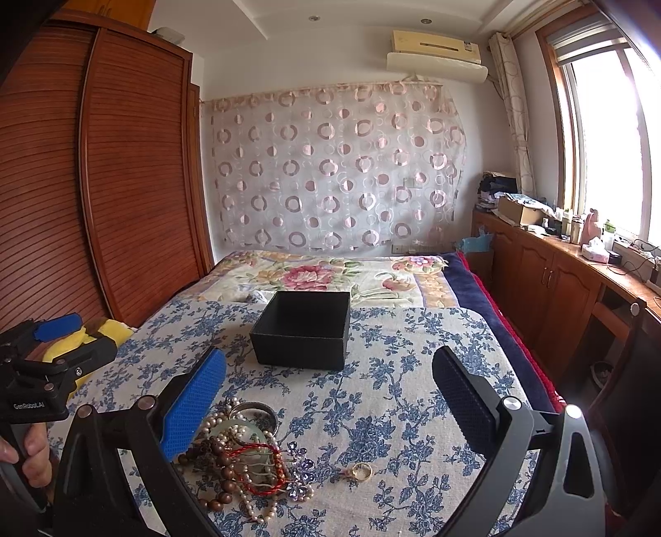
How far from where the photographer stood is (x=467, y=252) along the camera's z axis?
65.42 inches

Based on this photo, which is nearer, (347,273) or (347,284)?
(347,284)

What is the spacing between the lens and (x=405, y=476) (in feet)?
0.60

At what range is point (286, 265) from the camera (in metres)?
1.49

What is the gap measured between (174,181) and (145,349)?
109.7cm

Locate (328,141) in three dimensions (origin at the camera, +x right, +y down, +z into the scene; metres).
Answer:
(-0.005, -1.144, 1.907)

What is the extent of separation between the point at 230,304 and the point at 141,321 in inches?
29.98

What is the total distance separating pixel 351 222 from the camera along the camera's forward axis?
217.0cm

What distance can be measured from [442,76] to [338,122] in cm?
106.0

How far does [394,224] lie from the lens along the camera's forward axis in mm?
2127

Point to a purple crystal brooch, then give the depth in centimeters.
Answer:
[299, 471], 18.9 centimeters

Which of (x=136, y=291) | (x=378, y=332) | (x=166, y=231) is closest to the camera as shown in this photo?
(x=378, y=332)

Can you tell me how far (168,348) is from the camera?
0.38 meters

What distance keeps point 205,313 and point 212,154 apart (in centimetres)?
213.8

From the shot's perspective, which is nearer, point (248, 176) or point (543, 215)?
point (543, 215)

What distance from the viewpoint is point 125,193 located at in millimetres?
781

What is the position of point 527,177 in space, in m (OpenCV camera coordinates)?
(1.574, -0.802, 1.445)

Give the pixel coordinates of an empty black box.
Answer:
[303, 330]

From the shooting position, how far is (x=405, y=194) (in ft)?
6.59

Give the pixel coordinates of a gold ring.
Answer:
[361,471]
